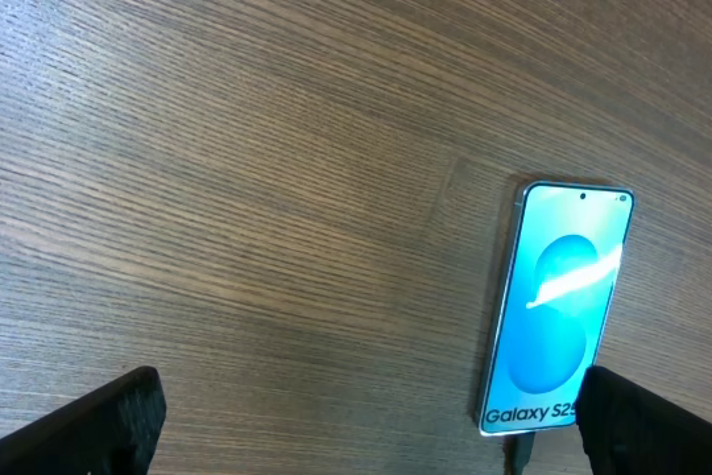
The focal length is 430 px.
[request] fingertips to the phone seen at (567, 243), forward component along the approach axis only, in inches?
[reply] Around 5.2 inches to go.
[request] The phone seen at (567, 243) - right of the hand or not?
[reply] yes
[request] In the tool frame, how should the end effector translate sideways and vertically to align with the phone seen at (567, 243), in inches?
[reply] It's 4.0 inches right and 1.2 inches down in the gripper's frame.
